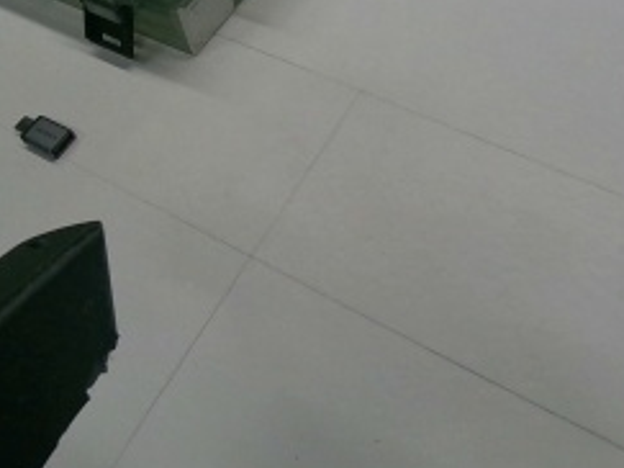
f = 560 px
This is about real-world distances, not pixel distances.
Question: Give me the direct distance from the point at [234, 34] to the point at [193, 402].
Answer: approx. 17.5 centimeters

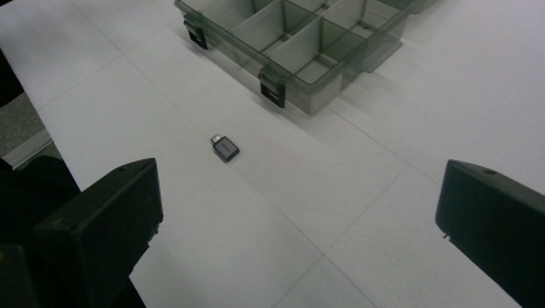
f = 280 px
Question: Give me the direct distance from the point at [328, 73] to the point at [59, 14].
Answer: approx. 39.2 centimeters

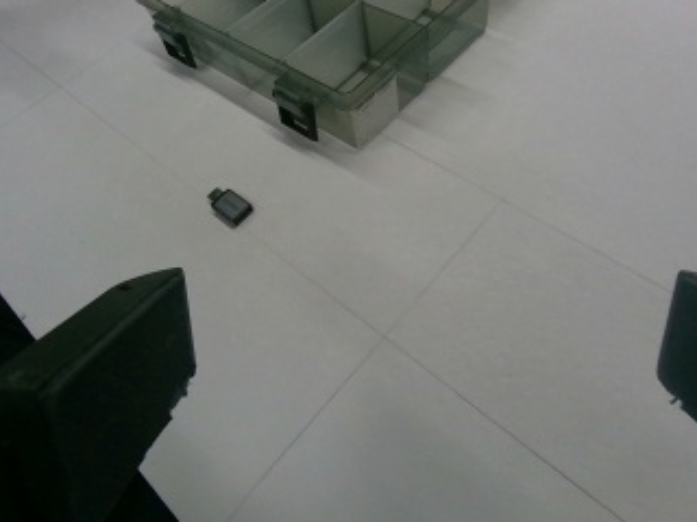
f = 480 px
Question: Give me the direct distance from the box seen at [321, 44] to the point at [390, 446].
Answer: approx. 21.1 centimeters

